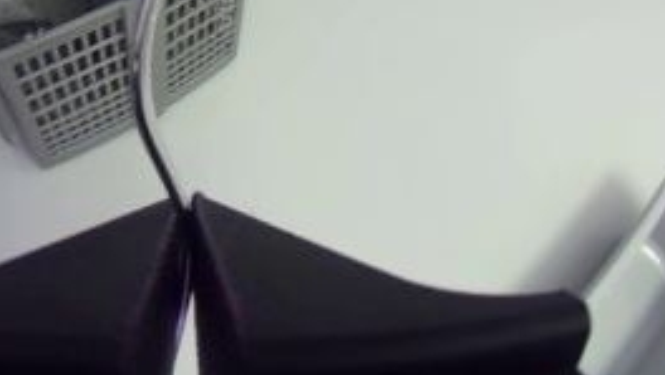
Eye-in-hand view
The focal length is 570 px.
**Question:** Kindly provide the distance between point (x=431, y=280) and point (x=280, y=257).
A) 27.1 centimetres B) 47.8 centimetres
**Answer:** A

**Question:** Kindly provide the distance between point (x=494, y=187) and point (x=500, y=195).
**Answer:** 0.6 centimetres

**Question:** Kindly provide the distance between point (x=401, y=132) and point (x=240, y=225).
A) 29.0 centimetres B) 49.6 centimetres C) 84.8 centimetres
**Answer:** A

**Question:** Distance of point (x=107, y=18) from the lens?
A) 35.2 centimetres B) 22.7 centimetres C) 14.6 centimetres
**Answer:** B

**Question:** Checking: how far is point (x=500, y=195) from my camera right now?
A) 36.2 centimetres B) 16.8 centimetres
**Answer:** A

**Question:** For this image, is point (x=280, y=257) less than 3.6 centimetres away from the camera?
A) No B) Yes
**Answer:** A

